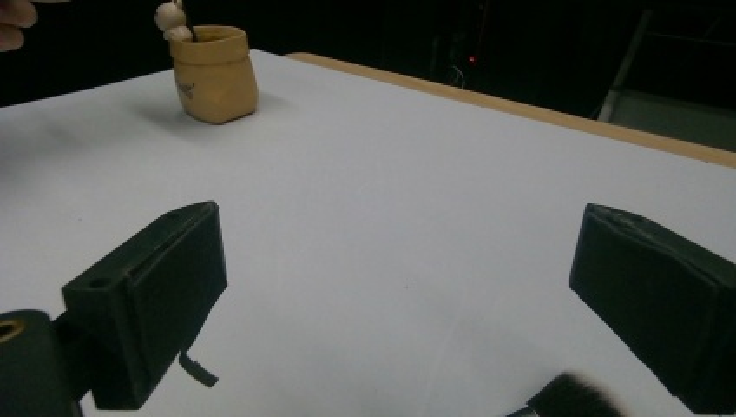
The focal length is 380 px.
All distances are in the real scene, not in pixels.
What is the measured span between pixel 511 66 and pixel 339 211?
1.632 meters

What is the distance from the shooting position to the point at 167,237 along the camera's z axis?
7.1cm

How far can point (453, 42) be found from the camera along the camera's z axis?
1.840m

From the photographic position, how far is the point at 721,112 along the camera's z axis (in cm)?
123.1

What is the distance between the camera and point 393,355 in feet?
0.555

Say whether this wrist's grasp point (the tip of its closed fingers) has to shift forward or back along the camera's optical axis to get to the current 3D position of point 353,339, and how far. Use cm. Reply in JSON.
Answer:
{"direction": "forward", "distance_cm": 6.3}

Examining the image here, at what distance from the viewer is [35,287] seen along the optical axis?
202mm

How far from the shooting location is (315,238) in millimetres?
234

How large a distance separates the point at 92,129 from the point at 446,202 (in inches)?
13.58

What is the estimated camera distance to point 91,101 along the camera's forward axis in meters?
0.422

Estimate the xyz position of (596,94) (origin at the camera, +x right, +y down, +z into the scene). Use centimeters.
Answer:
(86.7, -42.8, 141.9)

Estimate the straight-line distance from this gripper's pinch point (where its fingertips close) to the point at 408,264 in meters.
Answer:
0.107

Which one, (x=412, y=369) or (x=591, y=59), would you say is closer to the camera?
(x=412, y=369)

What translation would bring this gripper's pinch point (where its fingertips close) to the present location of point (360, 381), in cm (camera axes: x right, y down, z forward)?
(-1.2, 6.7, 4.7)

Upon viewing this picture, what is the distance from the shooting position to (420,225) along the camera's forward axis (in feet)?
0.803

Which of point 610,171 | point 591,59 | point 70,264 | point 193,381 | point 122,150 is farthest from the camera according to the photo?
point 591,59

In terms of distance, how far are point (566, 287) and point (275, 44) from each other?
1.056m

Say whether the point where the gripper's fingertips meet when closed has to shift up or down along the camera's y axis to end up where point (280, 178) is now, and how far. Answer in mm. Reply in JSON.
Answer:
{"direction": "up", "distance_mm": 30}

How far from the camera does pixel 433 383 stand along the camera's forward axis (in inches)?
6.22

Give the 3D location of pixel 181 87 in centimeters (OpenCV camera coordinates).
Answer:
(-18.1, -11.7, 36.6)

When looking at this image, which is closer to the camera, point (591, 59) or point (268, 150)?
point (268, 150)

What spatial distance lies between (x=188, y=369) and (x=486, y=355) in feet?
0.429

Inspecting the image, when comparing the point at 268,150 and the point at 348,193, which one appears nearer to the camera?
the point at 348,193

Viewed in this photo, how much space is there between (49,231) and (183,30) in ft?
0.708

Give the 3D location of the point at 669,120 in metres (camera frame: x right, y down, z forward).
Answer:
(1.069, -0.308, 1.325)

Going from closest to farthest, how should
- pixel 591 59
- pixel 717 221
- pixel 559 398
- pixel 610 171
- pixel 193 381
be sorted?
pixel 559 398 < pixel 193 381 < pixel 717 221 < pixel 610 171 < pixel 591 59

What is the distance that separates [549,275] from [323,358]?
0.428ft
